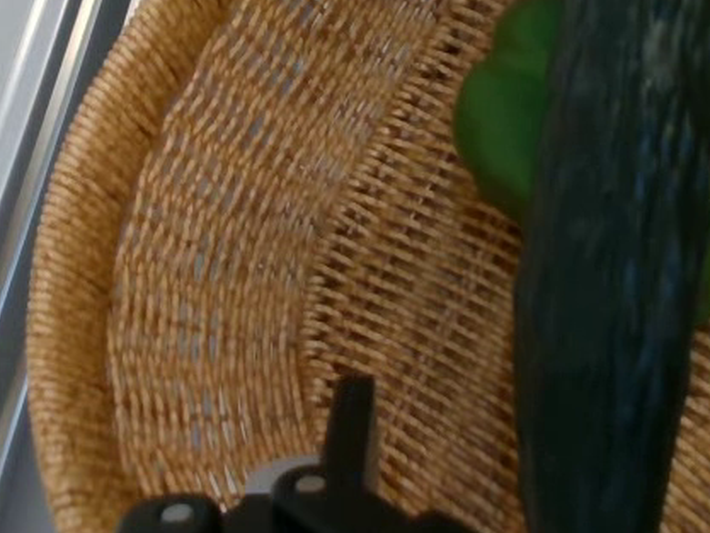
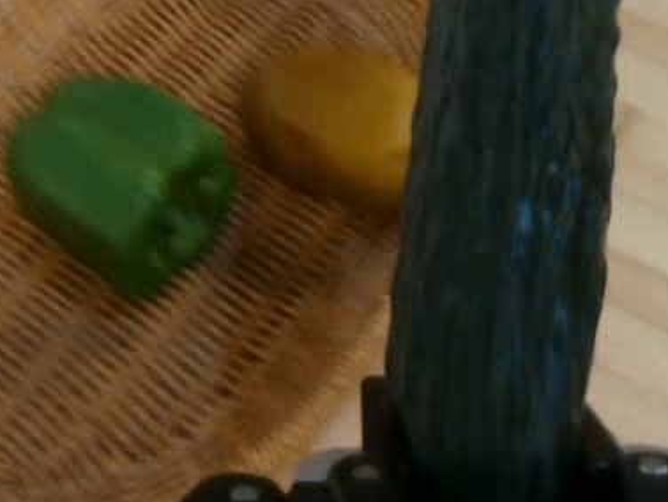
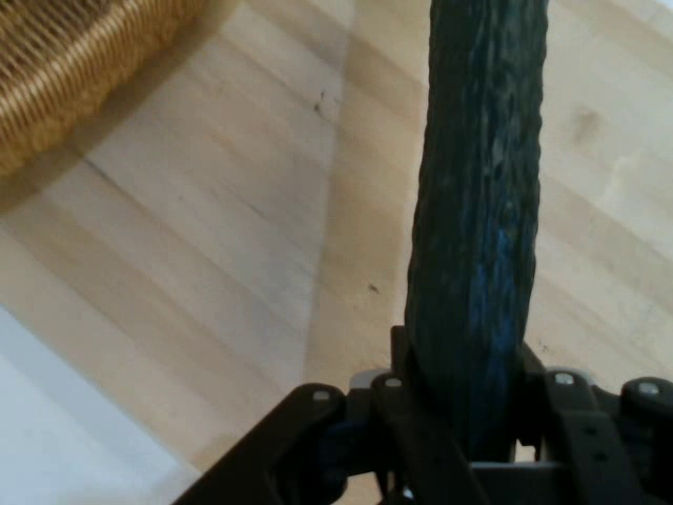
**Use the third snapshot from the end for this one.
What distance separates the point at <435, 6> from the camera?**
approx. 31.8 cm

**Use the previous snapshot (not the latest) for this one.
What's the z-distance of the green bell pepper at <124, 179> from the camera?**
approx. 37.5 cm

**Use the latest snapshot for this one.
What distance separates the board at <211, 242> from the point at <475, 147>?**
approx. 17.4 cm

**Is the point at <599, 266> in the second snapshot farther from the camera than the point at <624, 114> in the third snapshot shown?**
no

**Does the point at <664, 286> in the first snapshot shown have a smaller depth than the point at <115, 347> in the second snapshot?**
yes

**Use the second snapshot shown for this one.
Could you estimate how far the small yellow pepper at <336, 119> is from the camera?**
approx. 39.1 cm

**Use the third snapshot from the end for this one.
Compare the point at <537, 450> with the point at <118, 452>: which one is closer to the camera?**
the point at <537, 450>

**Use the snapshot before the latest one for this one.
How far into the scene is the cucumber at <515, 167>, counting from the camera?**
approx. 14.4 cm

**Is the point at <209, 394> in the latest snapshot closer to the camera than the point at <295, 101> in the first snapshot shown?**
yes

